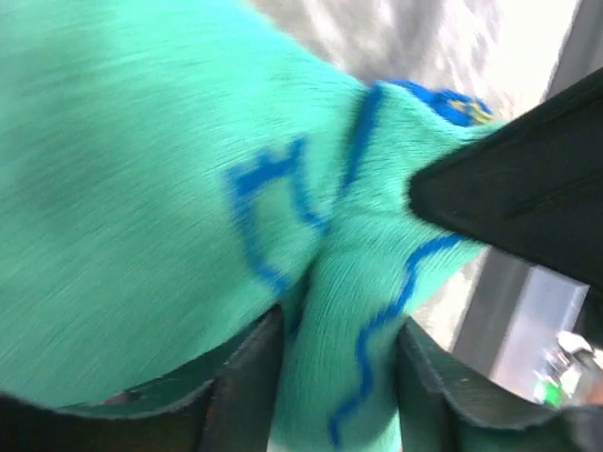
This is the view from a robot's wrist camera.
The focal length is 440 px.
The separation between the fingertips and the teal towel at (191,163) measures 0.070 m.
